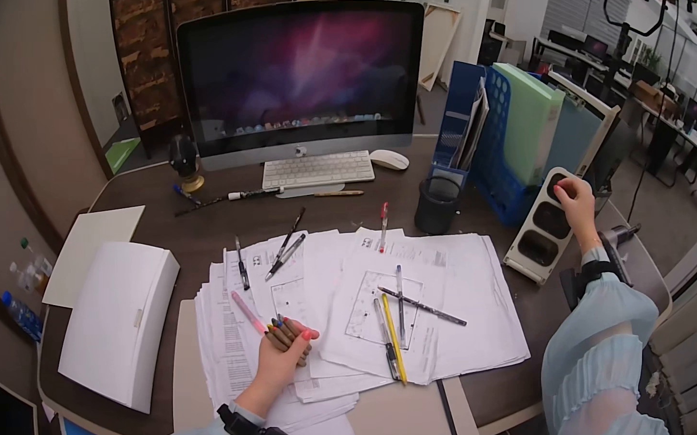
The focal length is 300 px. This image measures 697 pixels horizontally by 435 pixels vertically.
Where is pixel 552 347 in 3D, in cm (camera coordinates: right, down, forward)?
(29.8, 19.8, 33.2)

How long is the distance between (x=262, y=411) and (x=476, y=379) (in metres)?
0.333

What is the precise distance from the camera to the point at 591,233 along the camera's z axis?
361mm

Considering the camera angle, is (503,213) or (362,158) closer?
(503,213)

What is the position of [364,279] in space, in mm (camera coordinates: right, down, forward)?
(27, 111, 524)

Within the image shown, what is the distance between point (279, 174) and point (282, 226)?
169 mm

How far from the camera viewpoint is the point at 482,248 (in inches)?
22.95

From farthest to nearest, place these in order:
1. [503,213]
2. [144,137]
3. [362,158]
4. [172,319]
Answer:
[144,137] → [362,158] → [503,213] → [172,319]

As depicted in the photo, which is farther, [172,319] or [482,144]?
[482,144]

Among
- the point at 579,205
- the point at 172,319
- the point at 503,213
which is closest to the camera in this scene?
the point at 579,205

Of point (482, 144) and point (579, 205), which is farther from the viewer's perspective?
point (482, 144)

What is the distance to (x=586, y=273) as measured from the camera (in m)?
0.339

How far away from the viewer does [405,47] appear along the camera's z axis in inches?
22.13

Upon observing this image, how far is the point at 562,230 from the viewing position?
0.470 m

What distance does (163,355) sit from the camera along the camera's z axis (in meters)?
0.413

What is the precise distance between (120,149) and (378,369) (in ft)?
9.805

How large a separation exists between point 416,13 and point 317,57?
9.31 inches

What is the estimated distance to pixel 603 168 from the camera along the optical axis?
52.3cm

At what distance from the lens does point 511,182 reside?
0.602 meters

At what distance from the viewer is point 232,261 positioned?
561 millimetres

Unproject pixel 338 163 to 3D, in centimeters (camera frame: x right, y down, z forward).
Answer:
(-2.8, -14.1, 76.4)

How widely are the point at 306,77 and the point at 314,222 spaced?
1.035ft

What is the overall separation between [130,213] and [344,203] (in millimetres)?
601
